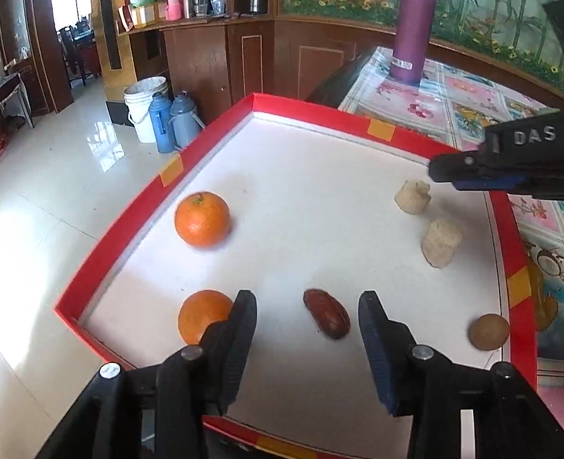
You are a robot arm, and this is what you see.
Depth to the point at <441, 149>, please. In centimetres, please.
23.3 centimetres
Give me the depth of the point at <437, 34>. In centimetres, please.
95.7 centimetres
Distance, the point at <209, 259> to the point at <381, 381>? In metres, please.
0.125 metres
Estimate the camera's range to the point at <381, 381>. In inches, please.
2.8 inches
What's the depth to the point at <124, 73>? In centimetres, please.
155.9 centimetres
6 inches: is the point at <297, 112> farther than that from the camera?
Yes
